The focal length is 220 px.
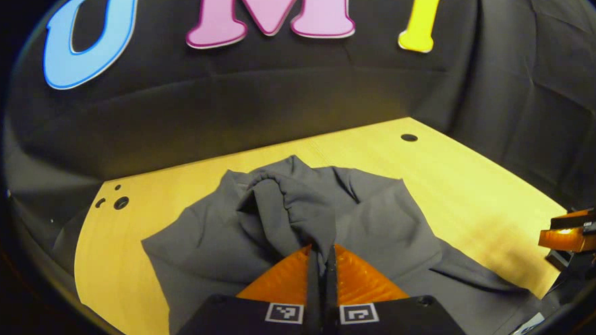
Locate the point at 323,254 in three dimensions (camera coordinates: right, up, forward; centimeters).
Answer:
(1.5, -6.3, 12.7)

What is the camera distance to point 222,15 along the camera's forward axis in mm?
294

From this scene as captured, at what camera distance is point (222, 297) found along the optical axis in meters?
0.070

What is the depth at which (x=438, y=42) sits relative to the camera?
0.440 m

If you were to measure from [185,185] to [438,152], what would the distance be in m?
0.664

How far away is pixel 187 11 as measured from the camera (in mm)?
263

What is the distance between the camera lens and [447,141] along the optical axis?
546 mm

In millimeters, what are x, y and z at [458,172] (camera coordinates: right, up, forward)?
(394, -21, 427)

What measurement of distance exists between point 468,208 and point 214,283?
47.0 centimetres

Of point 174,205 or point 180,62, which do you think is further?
point 174,205

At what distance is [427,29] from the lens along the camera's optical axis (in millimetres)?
404

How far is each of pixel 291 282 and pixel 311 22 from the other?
0.478 meters

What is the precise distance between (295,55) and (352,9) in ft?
0.602

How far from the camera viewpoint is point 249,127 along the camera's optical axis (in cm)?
52.1

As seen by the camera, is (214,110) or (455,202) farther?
(214,110)

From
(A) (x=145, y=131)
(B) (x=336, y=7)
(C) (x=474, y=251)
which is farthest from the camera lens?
(A) (x=145, y=131)

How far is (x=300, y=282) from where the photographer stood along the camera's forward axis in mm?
94

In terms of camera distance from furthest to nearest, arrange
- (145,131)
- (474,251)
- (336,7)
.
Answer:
(145,131)
(336,7)
(474,251)

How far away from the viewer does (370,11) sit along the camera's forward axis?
355 mm

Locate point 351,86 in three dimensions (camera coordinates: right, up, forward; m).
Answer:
(0.137, 0.240, 0.516)

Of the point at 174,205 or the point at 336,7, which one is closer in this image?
the point at 336,7

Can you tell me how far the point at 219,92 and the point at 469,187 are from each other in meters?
0.618

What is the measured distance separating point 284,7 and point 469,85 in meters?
0.651
